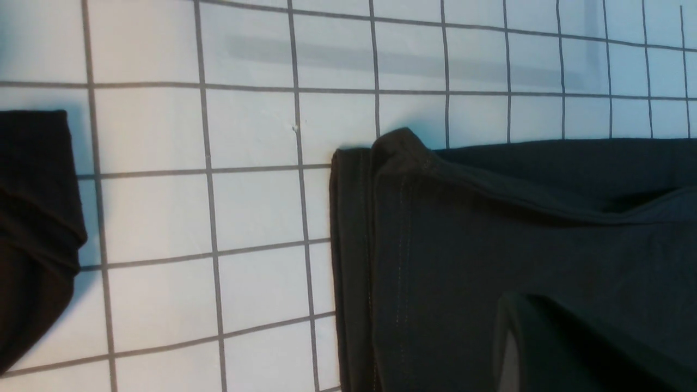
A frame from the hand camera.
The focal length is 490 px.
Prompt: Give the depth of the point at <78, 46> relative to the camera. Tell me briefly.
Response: Depth: 203mm.

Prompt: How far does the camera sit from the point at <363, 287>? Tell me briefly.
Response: The camera is 259mm from the point at <363, 287>.

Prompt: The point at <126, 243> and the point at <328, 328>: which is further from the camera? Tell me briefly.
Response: The point at <328, 328> is further away.

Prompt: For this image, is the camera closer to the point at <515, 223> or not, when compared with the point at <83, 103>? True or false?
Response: false

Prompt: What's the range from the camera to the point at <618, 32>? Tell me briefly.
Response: The camera is 359mm from the point at <618, 32>.

